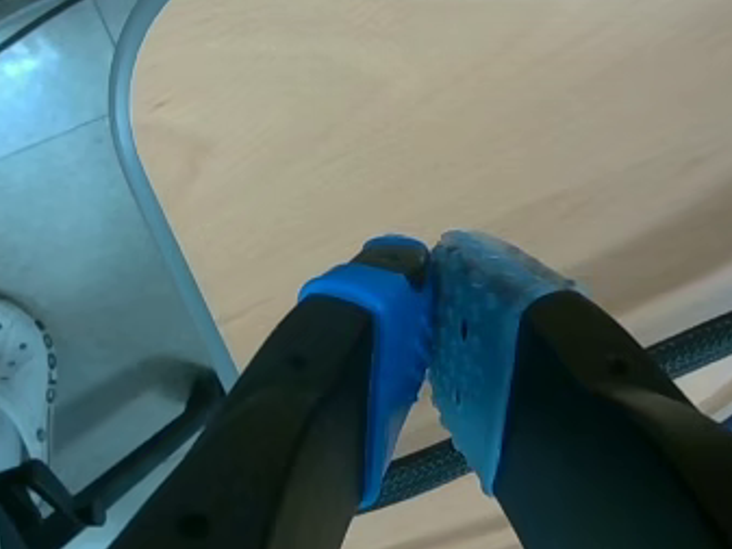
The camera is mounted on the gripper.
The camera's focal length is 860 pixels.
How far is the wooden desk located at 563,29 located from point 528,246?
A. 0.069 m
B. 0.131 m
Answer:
A
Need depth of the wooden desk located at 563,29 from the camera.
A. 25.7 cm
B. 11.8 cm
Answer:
A
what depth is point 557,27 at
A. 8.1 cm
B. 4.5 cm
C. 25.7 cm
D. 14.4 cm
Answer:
C
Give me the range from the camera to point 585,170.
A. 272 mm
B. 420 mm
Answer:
A
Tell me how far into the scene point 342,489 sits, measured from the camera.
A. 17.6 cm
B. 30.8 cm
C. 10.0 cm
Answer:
C
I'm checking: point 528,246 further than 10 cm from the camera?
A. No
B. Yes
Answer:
B
